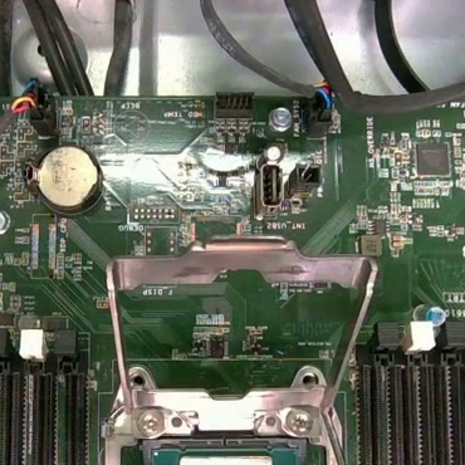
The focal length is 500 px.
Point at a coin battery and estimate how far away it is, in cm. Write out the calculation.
Pixel: (67, 179)
Endpoints: (51, 150), (82, 213)
Apparent span = sqrt((82 - 51)**2 + (213 - 150)**2) = 70 px
Physical span ~ 2.3 cm
Distance = focal length * physical span / apparent span = 500 * 2.3 / 70 = 16.4 cm
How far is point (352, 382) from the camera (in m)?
0.161
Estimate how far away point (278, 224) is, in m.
0.166
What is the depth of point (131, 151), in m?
0.168
